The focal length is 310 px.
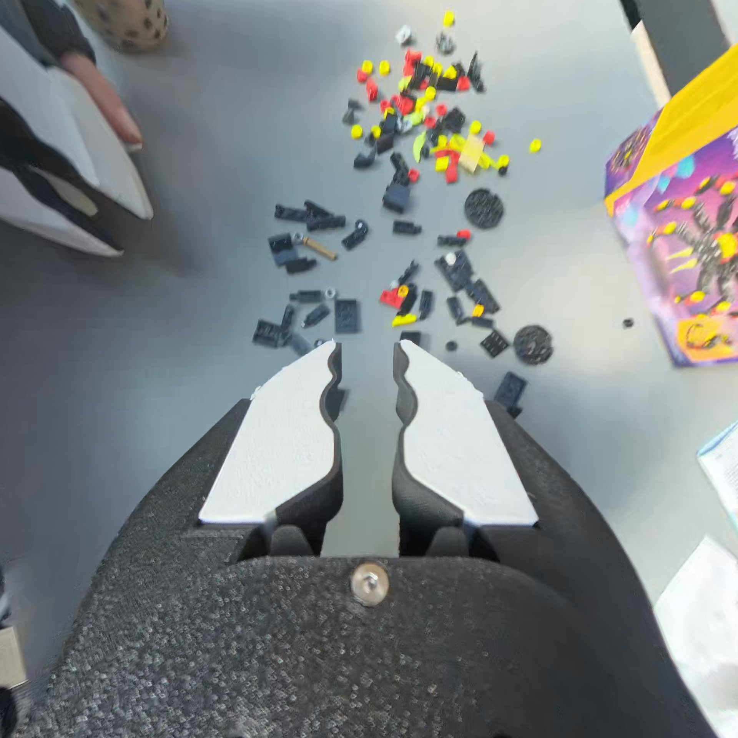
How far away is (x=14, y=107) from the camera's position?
0.126 m

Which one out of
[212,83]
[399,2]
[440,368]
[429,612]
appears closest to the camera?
[429,612]

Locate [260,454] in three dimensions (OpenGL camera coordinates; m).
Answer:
(-0.026, -0.021, -0.075)

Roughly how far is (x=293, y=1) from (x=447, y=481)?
36.8 centimetres

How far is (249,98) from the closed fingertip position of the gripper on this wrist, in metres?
0.229

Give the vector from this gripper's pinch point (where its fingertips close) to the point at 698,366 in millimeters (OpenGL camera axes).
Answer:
(285, -8, -124)

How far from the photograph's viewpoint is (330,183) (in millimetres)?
235

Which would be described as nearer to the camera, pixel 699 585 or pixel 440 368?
pixel 440 368

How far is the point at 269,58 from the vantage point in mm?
237

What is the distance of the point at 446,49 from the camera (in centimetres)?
25.6

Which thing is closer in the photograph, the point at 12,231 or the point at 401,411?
the point at 401,411

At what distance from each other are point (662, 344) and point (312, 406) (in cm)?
32.0

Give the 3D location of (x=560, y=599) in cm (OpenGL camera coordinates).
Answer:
(3.0, -3.6, -4.8)

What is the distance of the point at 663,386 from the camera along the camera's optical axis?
0.260 m

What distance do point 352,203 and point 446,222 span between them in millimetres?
75

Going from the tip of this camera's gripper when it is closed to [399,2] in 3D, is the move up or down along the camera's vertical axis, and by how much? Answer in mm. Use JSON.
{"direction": "up", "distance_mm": 296}

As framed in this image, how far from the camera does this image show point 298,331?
22.0 centimetres

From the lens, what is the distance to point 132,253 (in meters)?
0.209

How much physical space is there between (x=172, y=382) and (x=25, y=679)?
181 millimetres

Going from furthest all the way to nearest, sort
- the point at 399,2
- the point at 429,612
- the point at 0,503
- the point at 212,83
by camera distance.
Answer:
1. the point at 399,2
2. the point at 212,83
3. the point at 0,503
4. the point at 429,612

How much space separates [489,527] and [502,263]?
23.7 centimetres

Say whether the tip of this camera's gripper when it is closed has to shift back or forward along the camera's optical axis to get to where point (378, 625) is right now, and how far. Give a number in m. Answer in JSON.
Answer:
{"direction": "back", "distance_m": 0.098}

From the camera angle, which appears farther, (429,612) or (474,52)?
(474,52)

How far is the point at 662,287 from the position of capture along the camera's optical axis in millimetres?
250

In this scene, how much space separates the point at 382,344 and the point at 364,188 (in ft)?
0.400

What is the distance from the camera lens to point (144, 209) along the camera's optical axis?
0.499 ft

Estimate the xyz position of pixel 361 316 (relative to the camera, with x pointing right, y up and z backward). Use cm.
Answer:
(-0.6, 3.9, -22.8)
